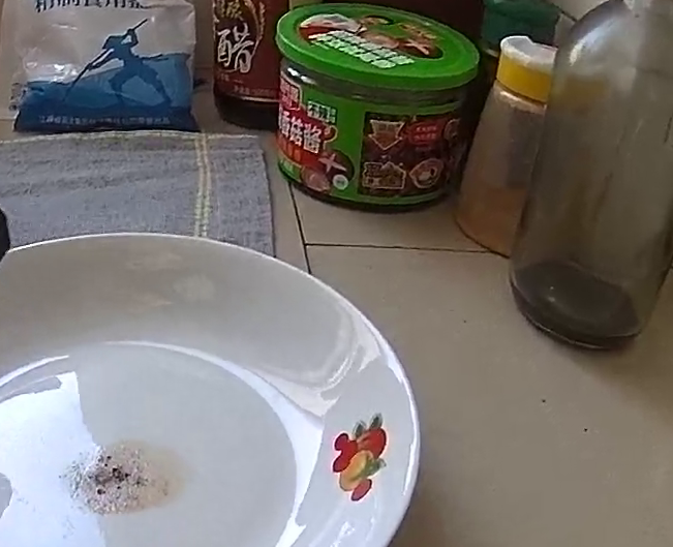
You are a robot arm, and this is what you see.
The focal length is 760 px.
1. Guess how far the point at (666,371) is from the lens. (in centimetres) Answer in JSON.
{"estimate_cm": 31.5}
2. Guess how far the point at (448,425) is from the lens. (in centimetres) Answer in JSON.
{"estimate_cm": 26.7}
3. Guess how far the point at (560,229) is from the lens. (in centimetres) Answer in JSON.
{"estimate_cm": 30.6}
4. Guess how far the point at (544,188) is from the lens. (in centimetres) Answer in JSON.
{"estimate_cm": 31.2}
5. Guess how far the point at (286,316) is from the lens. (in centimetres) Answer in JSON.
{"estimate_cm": 25.9}
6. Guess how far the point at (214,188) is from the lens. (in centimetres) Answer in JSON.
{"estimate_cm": 38.9}
